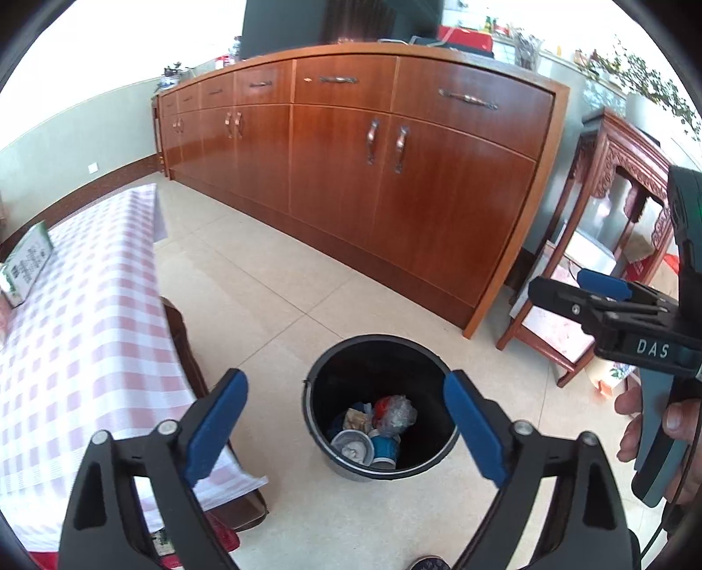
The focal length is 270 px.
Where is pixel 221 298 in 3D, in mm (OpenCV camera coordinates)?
(-396, -3, 819)

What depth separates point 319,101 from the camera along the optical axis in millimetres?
664

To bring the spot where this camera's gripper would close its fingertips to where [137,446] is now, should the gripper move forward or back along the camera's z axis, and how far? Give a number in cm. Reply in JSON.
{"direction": "back", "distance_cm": 7.4}

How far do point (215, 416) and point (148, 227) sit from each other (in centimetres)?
38.1

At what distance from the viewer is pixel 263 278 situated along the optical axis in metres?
0.91

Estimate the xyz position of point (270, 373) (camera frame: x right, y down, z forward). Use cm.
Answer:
(-18.3, 18.9, 64.6)

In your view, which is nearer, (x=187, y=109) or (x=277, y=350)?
(x=277, y=350)

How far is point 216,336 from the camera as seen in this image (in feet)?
2.33

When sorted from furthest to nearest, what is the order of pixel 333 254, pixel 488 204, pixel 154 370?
pixel 333 254 > pixel 488 204 > pixel 154 370

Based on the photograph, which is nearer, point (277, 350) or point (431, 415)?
point (431, 415)

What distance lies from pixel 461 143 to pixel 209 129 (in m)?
1.24

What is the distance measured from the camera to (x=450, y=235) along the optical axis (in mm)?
664

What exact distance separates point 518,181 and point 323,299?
2.167ft

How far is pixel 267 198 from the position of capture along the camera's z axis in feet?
3.50

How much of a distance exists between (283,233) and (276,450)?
2.919 ft

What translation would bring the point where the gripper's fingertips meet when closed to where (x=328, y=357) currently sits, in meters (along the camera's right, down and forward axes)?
(-0.022, 0.056, 0.284)

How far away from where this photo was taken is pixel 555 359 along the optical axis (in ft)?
2.04

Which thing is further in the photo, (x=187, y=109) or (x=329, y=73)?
(x=187, y=109)

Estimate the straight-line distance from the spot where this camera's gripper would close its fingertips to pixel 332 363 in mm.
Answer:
307

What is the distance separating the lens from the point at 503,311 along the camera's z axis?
895mm

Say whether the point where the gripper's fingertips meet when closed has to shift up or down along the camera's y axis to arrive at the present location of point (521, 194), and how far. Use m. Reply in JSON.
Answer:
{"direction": "up", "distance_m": 0.277}

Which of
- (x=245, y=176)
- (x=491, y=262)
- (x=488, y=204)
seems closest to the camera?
(x=488, y=204)

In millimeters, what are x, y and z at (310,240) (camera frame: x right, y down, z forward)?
(-127, -235, 1041)

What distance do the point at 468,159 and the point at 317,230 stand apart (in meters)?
0.61

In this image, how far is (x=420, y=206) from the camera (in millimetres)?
674

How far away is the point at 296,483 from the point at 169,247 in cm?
107.5

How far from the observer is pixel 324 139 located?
0.74 m
